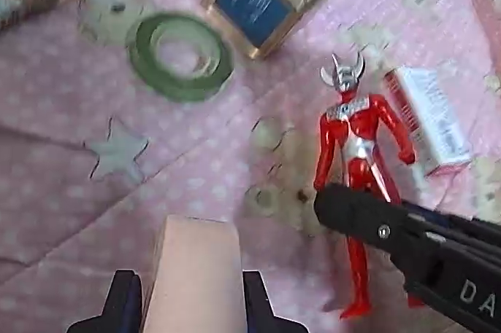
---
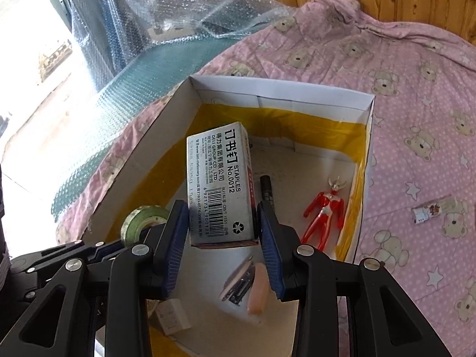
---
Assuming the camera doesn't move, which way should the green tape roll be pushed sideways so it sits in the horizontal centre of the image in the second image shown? right
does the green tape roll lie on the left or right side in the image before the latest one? left
